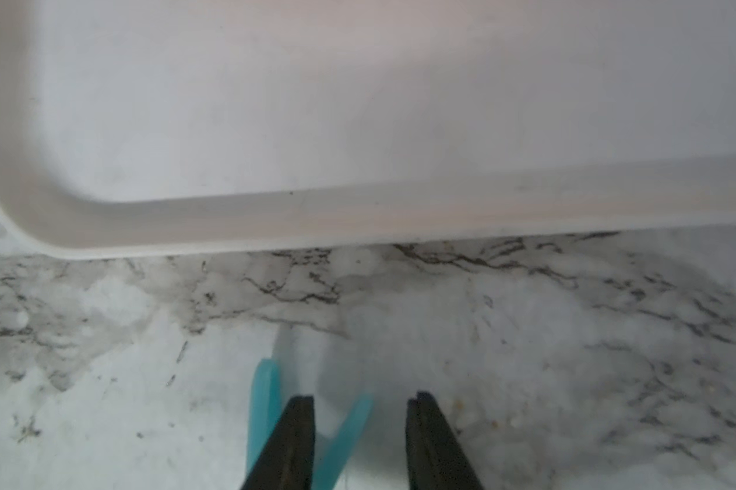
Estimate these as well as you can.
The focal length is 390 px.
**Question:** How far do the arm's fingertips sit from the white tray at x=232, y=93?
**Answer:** 8.9 centimetres.

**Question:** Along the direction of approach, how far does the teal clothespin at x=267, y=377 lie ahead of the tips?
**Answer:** 1.1 centimetres.

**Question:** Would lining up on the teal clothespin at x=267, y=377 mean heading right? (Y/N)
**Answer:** N.

